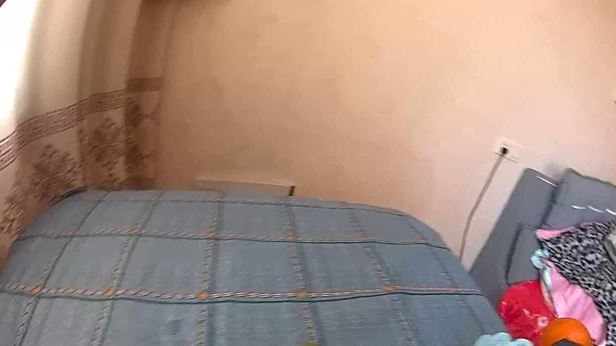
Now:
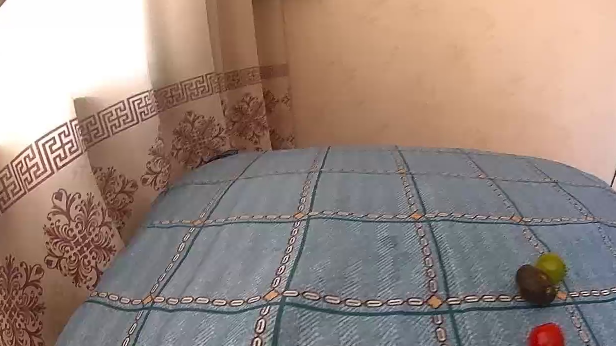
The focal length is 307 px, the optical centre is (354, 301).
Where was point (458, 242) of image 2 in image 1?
[233, 328]
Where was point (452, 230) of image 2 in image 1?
[232, 313]
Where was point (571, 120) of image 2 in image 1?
[437, 153]
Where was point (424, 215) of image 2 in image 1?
[210, 296]
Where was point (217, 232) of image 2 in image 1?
[48, 306]
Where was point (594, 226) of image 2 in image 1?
[389, 298]
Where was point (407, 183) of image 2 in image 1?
[209, 253]
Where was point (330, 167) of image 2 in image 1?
[150, 227]
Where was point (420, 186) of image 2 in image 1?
[221, 256]
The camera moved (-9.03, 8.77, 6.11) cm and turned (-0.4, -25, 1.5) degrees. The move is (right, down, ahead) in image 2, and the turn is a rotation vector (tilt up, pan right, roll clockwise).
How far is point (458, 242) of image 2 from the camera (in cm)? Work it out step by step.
Same point in image 1: (233, 328)
Lens distortion: too large to triangulate
Depth by eye ≈ 29.0 cm
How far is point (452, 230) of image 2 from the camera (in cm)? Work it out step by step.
Same point in image 1: (232, 313)
Lens distortion: too large to triangulate
Depth by eye ≈ 30.5 cm
